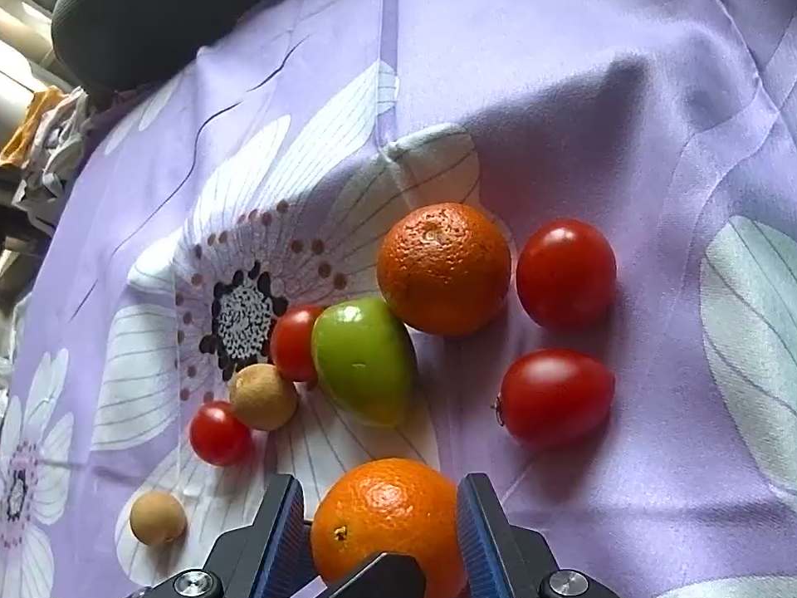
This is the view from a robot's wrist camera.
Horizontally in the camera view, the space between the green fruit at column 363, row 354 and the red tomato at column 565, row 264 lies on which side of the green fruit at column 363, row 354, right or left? Right
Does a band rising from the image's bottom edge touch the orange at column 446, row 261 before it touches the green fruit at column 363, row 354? No
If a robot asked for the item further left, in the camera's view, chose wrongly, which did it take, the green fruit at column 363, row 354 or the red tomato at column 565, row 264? The red tomato
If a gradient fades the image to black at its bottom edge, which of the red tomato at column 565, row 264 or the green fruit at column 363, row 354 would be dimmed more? The green fruit
